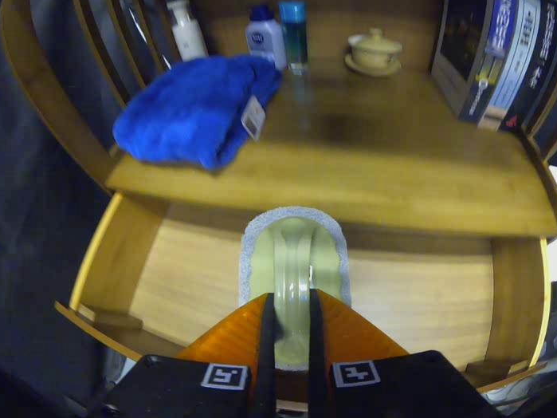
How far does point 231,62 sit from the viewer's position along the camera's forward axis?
0.24 meters

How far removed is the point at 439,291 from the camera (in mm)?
277

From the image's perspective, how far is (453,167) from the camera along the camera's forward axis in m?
0.23

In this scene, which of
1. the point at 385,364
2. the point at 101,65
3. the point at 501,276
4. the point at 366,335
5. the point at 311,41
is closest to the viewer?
the point at 385,364

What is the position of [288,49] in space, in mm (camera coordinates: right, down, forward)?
(11, -278, 327)

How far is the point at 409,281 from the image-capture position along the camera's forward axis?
0.29 metres

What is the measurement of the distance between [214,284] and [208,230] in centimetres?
8.9

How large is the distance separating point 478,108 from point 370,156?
182 mm

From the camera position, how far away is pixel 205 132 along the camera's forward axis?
0.756ft

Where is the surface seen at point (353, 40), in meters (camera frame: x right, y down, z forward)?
(0.114, -0.300, 0.313)

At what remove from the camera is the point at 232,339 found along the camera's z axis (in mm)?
92

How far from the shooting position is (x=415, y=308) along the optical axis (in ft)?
0.89

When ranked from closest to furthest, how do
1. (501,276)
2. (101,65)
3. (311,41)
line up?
(101,65) → (501,276) → (311,41)

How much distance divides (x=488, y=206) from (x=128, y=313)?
1.561ft

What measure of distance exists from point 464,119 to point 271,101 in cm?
27.1

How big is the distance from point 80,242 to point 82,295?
623 mm

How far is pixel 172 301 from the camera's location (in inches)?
12.37

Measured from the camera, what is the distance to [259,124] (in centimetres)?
28.8

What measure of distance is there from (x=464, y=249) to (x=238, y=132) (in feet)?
1.14

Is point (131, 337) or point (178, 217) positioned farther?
point (178, 217)

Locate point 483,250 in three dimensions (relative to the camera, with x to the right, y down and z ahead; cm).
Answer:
(29.5, 7.5, 29.0)

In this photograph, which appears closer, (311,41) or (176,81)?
(176,81)

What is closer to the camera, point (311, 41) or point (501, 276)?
point (501, 276)
